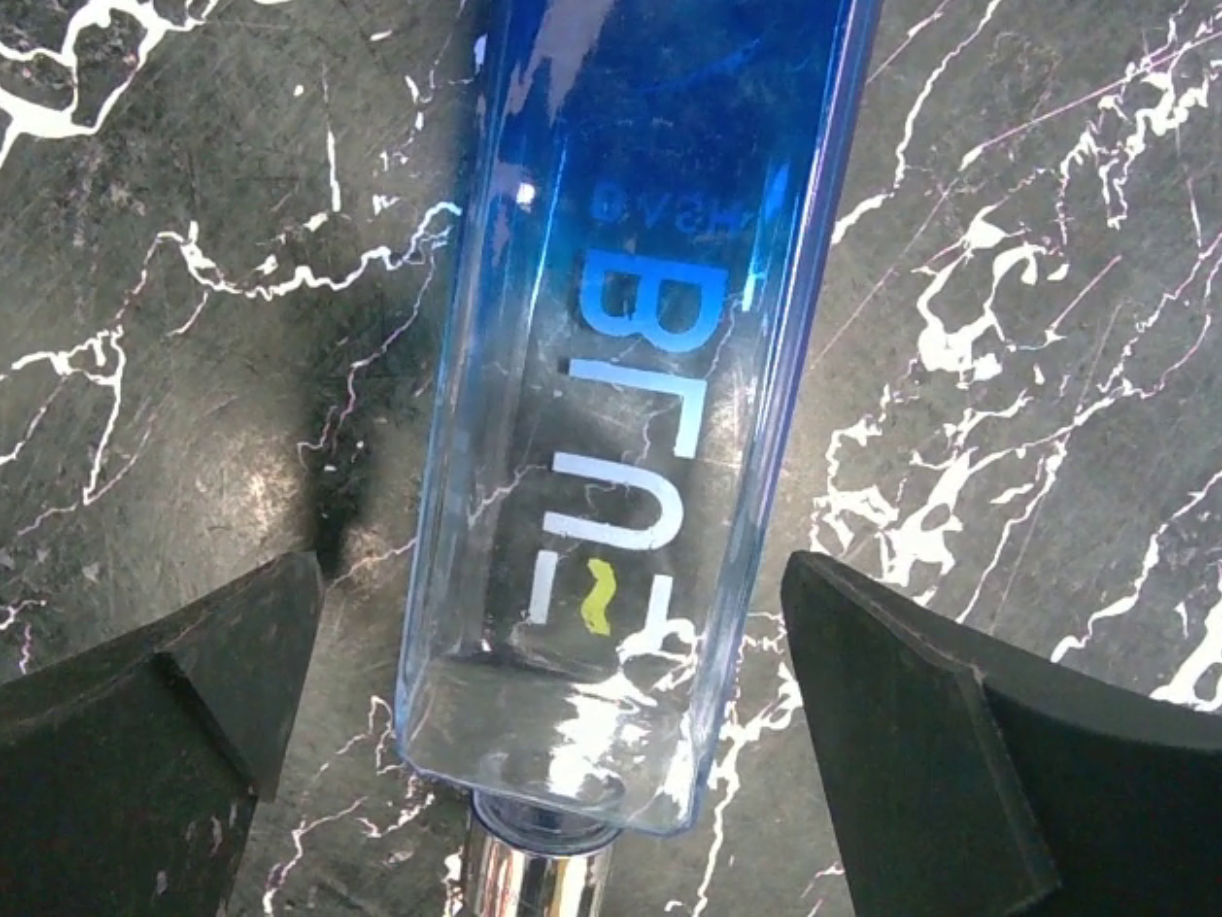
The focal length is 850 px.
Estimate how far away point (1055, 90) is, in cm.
20.9
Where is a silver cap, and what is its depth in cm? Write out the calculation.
Position in the image: (515, 869)
Edge pixels: (464, 859), (604, 882)
Span in pixels = sqrt((604 - 464)^2 + (882 - 859)^2) = 142 px
Actual span ≈ 3.1 cm
Depth = focal length * actual span / span in pixels = 850 * 3.1 / 142 = 18.6 cm
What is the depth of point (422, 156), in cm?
19.1
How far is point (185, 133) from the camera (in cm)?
18.4
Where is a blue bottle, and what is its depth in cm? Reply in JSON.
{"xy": [671, 90], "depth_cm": 13.8}
